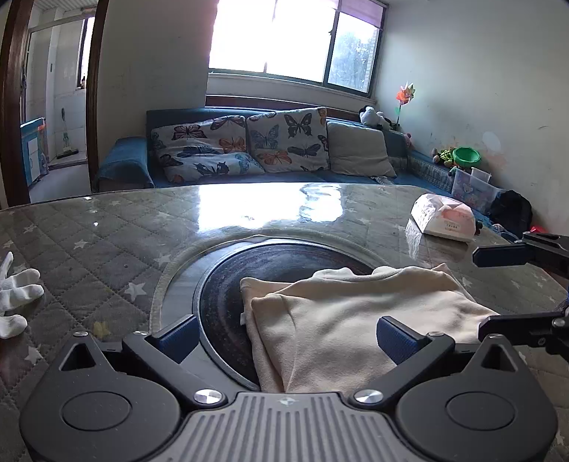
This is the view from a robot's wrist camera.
Query: Guess how far the spot at pixel (217,68) is from the lens.
A) 2.29 metres B) 1.11 metres C) 0.26 metres D) 0.53 metres
Result: A
Query: Find the real distance, not the image one, between the spot at pixel (224,144) and the spot at pixel (121,290).
A) 0.63 metres B) 0.40 metres C) 1.57 metres D) 1.00 metres
Result: C
Query: For this image, determine the depth of the spot at pixel (121,290).
A) 0.25 metres B) 0.89 metres C) 0.47 metres
Result: A
Query: distance camera the spot at pixel (302,246)
A) 0.62 metres B) 0.38 metres
Result: B
Query: What is the range offset of the spot at pixel (218,33) behind the spot at pixel (224,144)?
A) 0.23 metres B) 0.46 metres
Result: B
